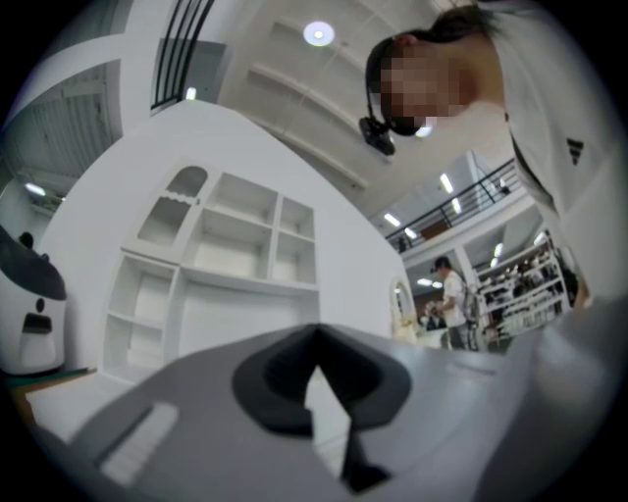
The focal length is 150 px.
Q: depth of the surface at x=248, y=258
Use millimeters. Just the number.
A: 897
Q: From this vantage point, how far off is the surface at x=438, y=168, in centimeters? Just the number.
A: 367.4
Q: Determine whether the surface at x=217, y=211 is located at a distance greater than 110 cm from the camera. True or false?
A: false
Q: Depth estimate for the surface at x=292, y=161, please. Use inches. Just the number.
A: 66.3
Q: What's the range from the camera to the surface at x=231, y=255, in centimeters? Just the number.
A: 83.9
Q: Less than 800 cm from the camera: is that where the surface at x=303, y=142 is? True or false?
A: true
